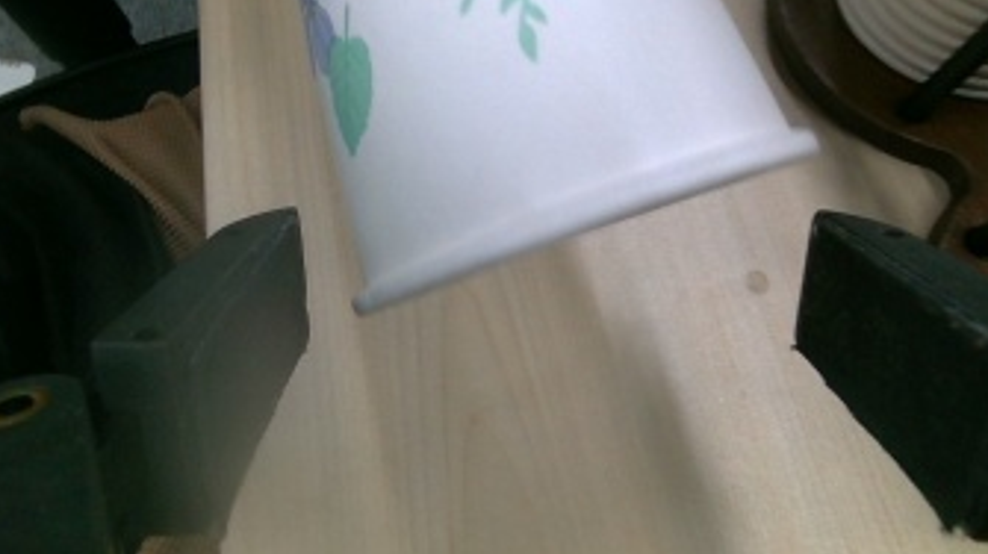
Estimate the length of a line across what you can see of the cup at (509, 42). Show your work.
True span: about 5.0 cm
Endpoints: (319, 80), (721, 0)
Span in pixels = sqrt((721 - 319)^2 + (80 - 0)^2) = 410 px
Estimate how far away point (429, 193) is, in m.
0.064
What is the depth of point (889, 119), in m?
0.169
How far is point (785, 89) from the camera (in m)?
0.188
